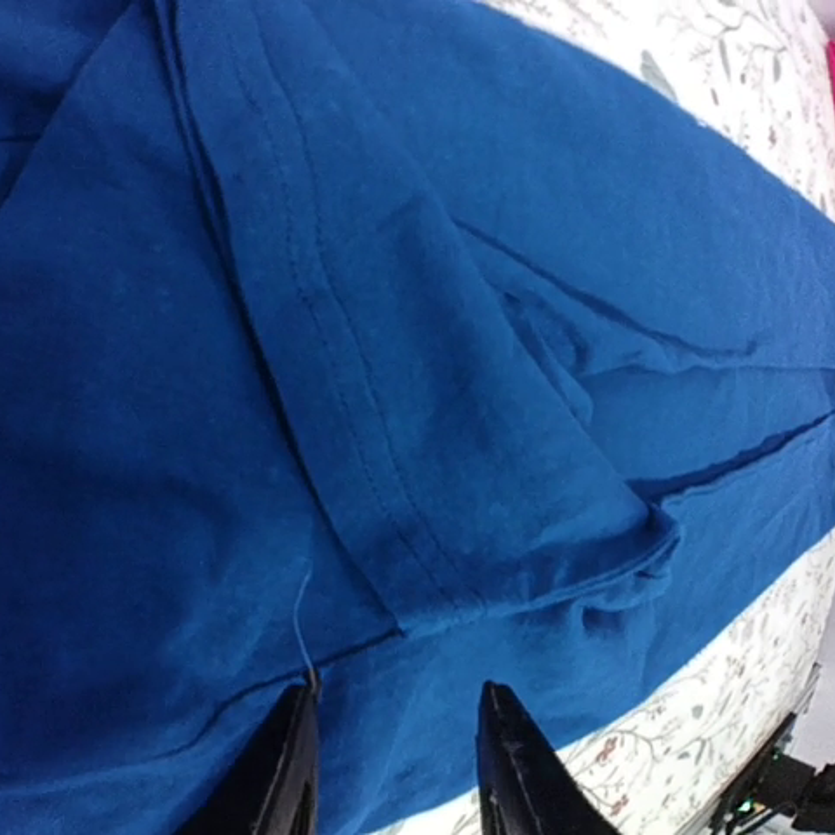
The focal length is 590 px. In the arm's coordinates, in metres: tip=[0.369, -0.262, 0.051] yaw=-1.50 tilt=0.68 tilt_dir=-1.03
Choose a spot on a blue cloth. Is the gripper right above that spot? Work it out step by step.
Blue cloth: at (240, 294)
Going straight down, the gripper lands at: (299, 624)
Gap right in the picture ≈ -0.011 m
Gap up in the picture ≈ 0.071 m
Picture right, in the arm's axes = (cos(yaw), sin(yaw)) = (cos(-1.50), sin(-1.50)) = (0.071, -0.997)
Picture up, in the arm's axes = (-sin(yaw), cos(yaw)) = (0.997, 0.071)
Move = gap right × picture right + gap up × picture up = -0.011 × (0.071, -0.997) + 0.071 × (0.997, 0.071) = (0.070, 0.016) m
Target = tip + move = (0.369, -0.262) + (0.070, 0.016) = (0.439, -0.246) m
Distance to move = √(0.070² + 0.016²) = 0.072 m
Lined up (within 0.02 m)? 0.072 ≥ 0.02, so no
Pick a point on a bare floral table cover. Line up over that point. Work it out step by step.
Bare floral table cover: at (740, 61)
Going straight down, the gripper lands at: (299, 624)
Gap right in the picture ≈ 0.263 m
Gap up in the picture ≈ 0.214 m
Picture right, in the arm's axes = (cos(yaw), sin(yaw)) = (cos(-1.50), sin(-1.50)) = (0.071, -0.997)
Picture up, in the arm's axes = (-sin(yaw), cos(yaw)) = (0.997, 0.071)
Move = gap right × picture right + gap up × picture up = 0.263 × (0.071, -0.997) + 0.214 × (0.997, 0.071) = (0.232, -0.247) m
Target = tip + move = (0.369, -0.262) + (0.232, -0.247) = (0.601, -0.509) m
Distance to move = √(0.232² + (-0.247)²) = 0.339 m
Already lined up (within 0.02 m)? 0.339 ≥ 0.02, so no
